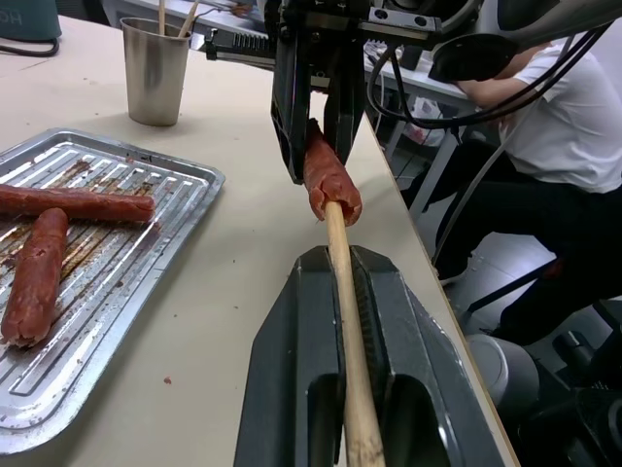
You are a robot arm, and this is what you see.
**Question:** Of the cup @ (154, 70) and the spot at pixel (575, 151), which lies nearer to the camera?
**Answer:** the cup @ (154, 70)

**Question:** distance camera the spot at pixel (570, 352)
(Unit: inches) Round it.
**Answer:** ~21 in

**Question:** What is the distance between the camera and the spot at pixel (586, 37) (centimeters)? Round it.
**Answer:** ~29 cm

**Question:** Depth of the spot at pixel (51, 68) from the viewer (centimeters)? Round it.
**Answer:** ~45 cm

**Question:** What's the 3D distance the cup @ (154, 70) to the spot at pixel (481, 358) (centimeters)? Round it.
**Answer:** ~43 cm

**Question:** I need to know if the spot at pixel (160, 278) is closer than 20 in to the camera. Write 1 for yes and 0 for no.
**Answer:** 1

